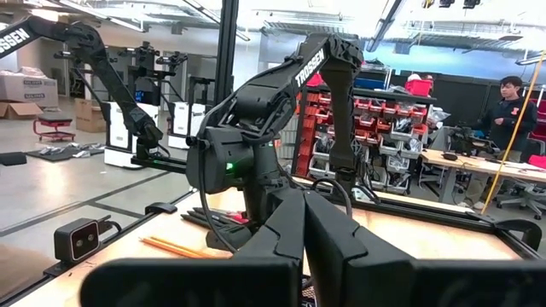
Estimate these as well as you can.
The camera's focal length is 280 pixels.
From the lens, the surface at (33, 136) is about 12.6 feet away.
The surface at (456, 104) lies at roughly 11.0 feet from the camera.
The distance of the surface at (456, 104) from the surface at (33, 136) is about 18.6 feet.
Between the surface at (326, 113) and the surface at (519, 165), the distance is 5.3 feet.
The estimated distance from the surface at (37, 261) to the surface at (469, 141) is 11.0 feet.
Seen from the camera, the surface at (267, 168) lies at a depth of 1.2 feet.
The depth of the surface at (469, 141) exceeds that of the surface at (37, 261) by 3.2 feet.
